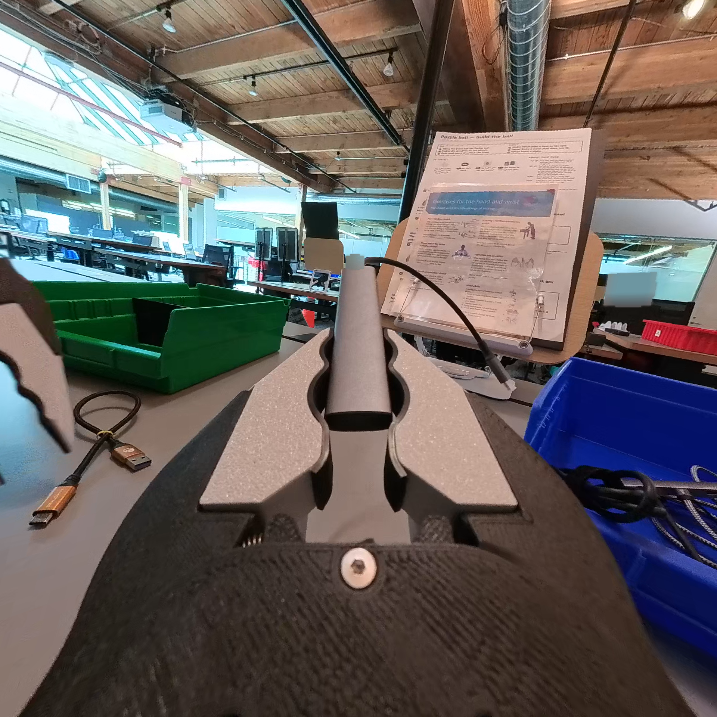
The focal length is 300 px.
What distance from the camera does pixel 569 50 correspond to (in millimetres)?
3170

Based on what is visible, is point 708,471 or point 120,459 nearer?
point 120,459

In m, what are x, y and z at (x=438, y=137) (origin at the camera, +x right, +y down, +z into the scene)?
(0.169, -0.469, 0.637)

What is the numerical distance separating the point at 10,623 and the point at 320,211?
7.178ft

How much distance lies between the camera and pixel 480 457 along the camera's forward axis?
7.3cm

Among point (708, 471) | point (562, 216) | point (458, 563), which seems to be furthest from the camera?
point (562, 216)

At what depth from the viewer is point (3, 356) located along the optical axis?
18.6 centimetres

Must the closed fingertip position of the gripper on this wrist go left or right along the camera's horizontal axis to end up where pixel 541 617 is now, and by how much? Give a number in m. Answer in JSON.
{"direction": "right", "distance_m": 0.027}

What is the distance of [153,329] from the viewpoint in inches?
19.24

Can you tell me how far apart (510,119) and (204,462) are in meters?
5.030

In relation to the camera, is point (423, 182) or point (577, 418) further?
point (423, 182)

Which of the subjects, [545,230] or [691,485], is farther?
[545,230]

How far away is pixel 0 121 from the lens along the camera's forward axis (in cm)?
411.8

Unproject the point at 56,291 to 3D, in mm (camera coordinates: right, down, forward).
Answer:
(-388, -86, 387)

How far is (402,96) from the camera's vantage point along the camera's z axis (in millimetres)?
4087

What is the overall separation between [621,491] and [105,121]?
24.639 ft

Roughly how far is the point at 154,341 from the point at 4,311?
1.066ft

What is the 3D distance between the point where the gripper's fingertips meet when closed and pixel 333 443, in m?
0.184

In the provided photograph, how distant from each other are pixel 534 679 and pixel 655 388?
45.1cm

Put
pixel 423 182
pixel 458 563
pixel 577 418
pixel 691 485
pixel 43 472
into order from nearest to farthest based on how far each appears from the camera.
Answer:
pixel 458 563 < pixel 43 472 < pixel 691 485 < pixel 577 418 < pixel 423 182

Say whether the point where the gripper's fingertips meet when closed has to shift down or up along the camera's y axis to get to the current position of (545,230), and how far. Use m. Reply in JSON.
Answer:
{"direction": "up", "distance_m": 0.195}

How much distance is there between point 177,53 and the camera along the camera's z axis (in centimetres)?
411.5

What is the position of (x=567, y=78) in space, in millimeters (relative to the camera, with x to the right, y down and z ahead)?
(2276, -3055, 3283)

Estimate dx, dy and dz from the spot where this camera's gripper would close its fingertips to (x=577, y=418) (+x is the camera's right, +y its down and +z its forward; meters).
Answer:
(0.291, 0.095, 0.247)

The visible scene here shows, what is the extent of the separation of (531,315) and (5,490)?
581mm

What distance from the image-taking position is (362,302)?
142 millimetres

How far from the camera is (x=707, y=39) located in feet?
9.148
